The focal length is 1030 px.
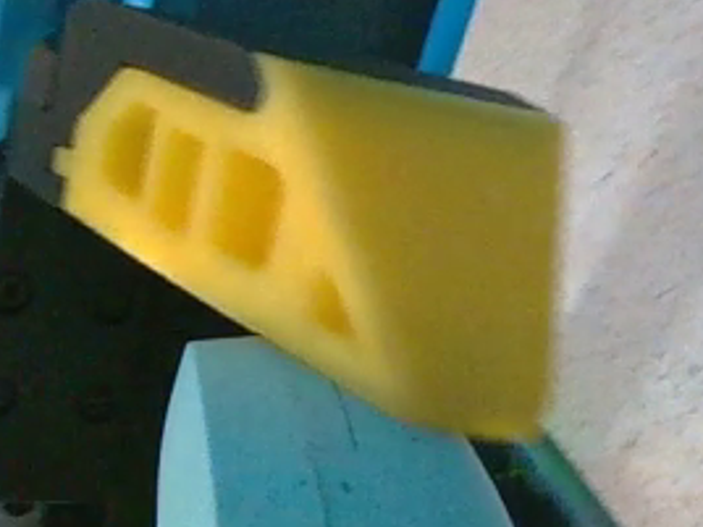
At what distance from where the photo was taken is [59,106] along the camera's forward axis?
13.6 centimetres

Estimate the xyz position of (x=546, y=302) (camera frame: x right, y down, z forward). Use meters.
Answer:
(0.018, 0.004, 0.098)

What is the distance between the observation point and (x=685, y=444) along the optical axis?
45.7cm

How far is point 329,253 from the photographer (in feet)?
0.31

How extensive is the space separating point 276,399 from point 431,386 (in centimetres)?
1.6

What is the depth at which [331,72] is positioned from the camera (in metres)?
0.10

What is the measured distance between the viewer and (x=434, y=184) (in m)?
0.10

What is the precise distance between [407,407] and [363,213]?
0.02m

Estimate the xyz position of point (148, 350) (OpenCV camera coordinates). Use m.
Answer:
(-0.033, 0.014, 0.165)

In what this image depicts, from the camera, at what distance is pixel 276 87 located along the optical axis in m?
0.10

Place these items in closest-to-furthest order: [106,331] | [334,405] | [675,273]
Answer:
[334,405], [106,331], [675,273]

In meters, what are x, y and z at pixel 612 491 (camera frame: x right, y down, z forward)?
(0.127, 0.111, 0.500)

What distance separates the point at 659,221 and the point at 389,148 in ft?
1.39

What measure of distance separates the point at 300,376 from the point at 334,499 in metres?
0.02

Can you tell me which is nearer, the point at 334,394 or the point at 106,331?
the point at 334,394

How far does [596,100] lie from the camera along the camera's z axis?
0.55m

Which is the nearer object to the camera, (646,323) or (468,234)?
(468,234)

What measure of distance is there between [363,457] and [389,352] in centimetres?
1.4

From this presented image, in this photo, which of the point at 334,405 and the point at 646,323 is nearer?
the point at 334,405

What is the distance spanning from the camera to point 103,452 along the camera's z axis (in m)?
0.16

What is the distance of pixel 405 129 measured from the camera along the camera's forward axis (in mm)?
95

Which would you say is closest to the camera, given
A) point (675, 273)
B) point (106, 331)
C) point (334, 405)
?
point (334, 405)

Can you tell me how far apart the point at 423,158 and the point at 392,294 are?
0.01 meters
